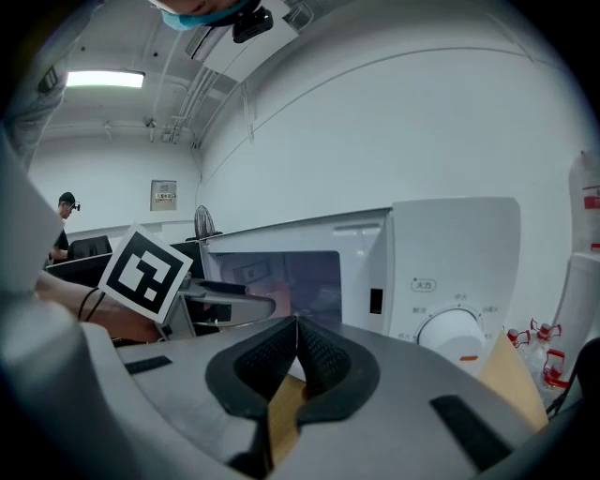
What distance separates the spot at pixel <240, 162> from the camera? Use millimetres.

1380

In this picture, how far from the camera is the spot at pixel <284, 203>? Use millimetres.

1070

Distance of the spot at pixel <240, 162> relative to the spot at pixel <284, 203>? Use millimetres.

860

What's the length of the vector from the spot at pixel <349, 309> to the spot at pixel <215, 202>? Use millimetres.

2227

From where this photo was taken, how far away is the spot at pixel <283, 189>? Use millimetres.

1061

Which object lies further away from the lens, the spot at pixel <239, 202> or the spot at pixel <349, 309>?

spot at pixel <239, 202>

